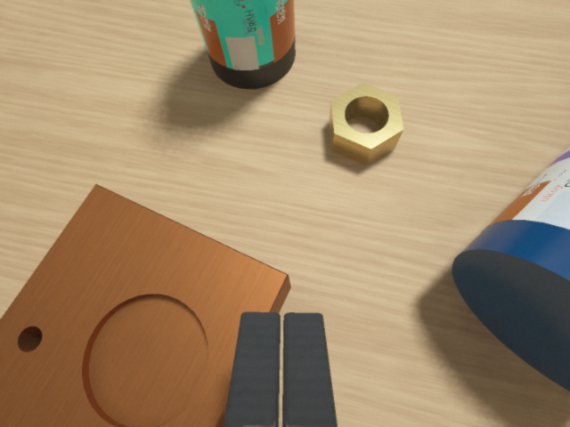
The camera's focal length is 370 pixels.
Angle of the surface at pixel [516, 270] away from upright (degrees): 0
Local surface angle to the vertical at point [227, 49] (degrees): 0
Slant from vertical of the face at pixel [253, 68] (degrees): 1
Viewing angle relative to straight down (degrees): 20
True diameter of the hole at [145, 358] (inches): 2
